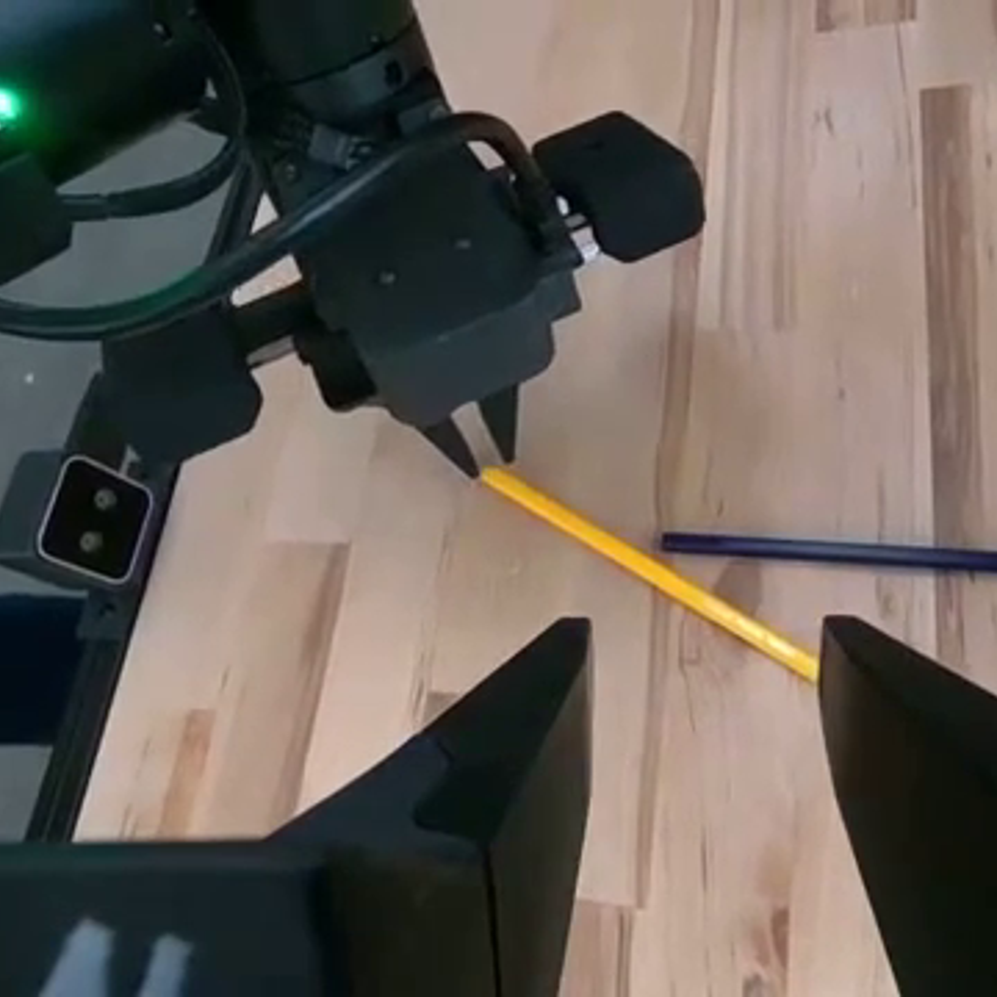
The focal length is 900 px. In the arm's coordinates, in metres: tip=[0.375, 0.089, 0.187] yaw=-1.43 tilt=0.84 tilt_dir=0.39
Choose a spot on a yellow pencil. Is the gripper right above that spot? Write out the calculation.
Yellow pencil: pixel (721, 613)
Going straight down, the gripper lands at: (829, 821)
Error right in the image: about -0.030 m
Error up in the image: about 0.068 m
Image right, in the arm's axes = (cos(yaw), sin(yaw)) = (cos(-1.43), sin(-1.43)) = (0.140, -0.990)
Image up, in the arm's axes = (-sin(yaw), cos(yaw)) = (0.990, 0.140)
Move = error right * image right + error up * image up = -0.030 * (0.140, -0.990) + 0.068 * (0.990, 0.140) = (0.063, 0.039) m
Goal = tip + move = (0.375, 0.089) + (0.063, 0.039) = (0.438, 0.128) m
Distance to move = sqrt(0.063^2 + 0.039^2) = 0.074 m
Lined up (within 0.02 m)? 0.074 >= 0.02, so no
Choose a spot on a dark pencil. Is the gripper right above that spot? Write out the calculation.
Dark pencil: pixel (937, 558)
Going straight down, the gripper lands at: (829, 821)
Error right in the image: about 0.043 m
Error up in the image: about 0.081 m
Image right, in the arm's axes = (cos(yaw), sin(yaw)) = (cos(-1.43), sin(-1.43)) = (0.140, -0.990)
Image up, in the arm's axes = (-sin(yaw), cos(yaw)) = (0.990, 0.140)
Move = error right * image right + error up * image up = 0.043 * (0.140, -0.990) + 0.081 * (0.990, 0.140) = (0.086, -0.031) m
Goal = tip + move = (0.375, 0.089) + (0.086, -0.031) = (0.461, 0.058) m
Distance to move = sqrt(0.086^2 + (-0.031)^2) = 0.091 m
Lined up (within 0.02 m)? 0.091 >= 0.02, so no
